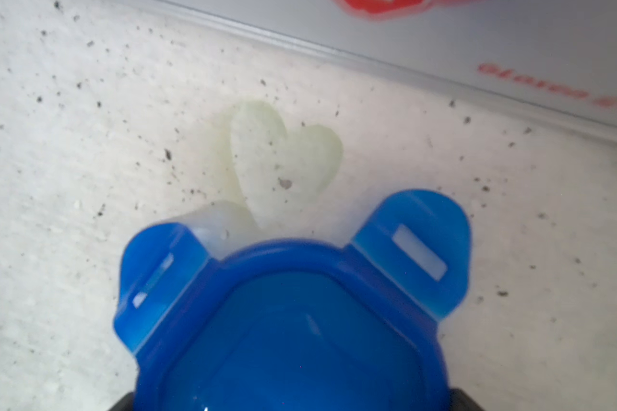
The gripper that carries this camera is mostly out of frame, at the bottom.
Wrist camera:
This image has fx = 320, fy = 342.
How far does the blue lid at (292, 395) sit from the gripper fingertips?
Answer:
roughly 1.1 centimeters
